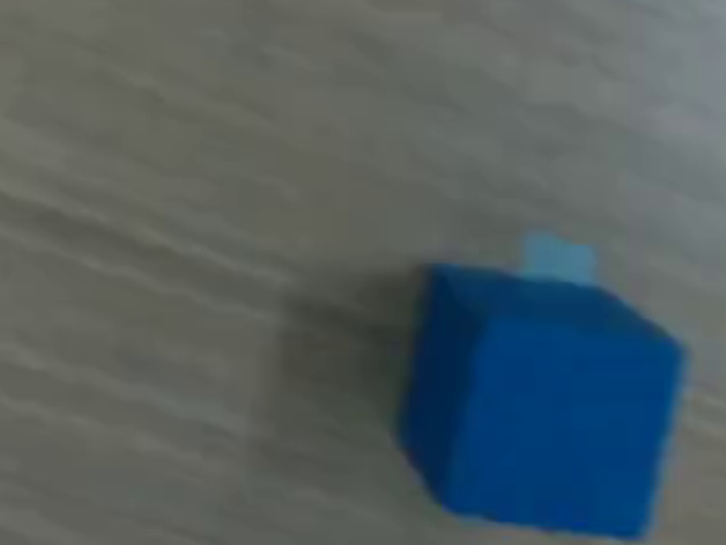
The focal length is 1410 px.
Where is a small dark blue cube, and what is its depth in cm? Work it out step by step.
Location: (542, 393)
Endpoints: (413, 378), (669, 427)
Apparent span = sqrt((669 - 413)^2 + (427 - 378)^2) = 261 px
Actual span ≈ 3.3 cm
Distance = focal length * actual span / apparent span = 1410 * 3.3 / 261 = 17.8 cm
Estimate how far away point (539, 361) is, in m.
0.165
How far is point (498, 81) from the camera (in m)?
0.185
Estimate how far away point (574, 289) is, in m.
0.187
